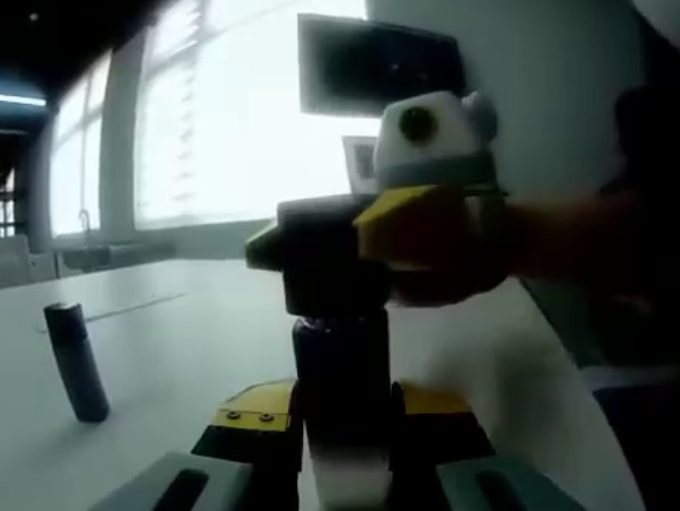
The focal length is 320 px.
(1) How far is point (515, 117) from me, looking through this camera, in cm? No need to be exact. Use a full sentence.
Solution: In this image, the depth of point (515, 117) is roughly 101 cm.
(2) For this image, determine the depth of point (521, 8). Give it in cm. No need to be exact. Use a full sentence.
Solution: The distance between the lens and point (521, 8) is 89 cm.
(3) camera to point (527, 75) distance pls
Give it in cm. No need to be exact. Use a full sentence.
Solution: From where the picture was taken, point (527, 75) is about 95 cm away.
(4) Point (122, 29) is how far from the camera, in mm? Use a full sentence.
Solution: From where the picture was taken, point (122, 29) is about 2004 mm away.
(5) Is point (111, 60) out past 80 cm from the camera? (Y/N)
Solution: Y
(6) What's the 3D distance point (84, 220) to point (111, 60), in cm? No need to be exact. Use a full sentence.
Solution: Point (84, 220) and point (111, 60) sit about 161 cm from each other.
